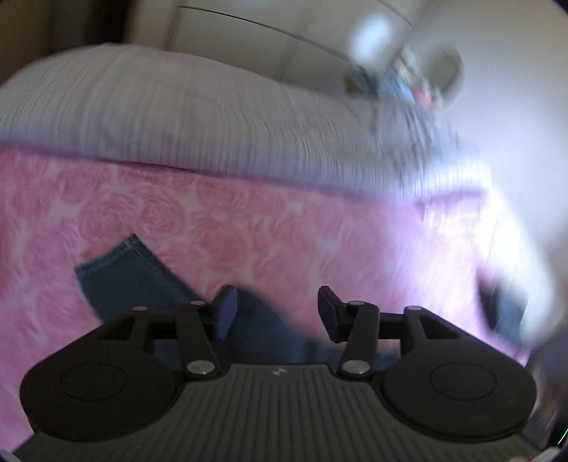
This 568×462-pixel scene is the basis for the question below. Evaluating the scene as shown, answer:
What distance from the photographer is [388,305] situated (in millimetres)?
451

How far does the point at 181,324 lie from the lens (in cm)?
8.2

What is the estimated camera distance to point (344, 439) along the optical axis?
0.038 m

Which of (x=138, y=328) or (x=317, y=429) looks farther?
(x=138, y=328)

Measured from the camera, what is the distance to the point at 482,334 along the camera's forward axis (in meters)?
0.495

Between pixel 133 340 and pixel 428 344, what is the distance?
91 mm

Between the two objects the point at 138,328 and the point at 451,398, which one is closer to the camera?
the point at 451,398

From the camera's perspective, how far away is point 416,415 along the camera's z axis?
40 millimetres

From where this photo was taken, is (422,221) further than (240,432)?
Yes

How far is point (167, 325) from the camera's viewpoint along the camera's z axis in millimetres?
86

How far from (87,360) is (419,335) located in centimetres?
9.9

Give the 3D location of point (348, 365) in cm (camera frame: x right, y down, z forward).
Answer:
(1.7, 3.6, 6.1)

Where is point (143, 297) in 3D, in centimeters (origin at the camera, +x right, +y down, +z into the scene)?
(-18.2, 9.4, 30.8)

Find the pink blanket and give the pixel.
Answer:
(249, 231)

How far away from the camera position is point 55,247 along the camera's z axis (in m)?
0.289

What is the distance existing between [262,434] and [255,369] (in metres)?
0.022

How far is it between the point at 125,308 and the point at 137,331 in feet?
0.884

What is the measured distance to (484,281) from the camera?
65.0 cm

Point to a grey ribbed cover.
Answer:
[178,117]
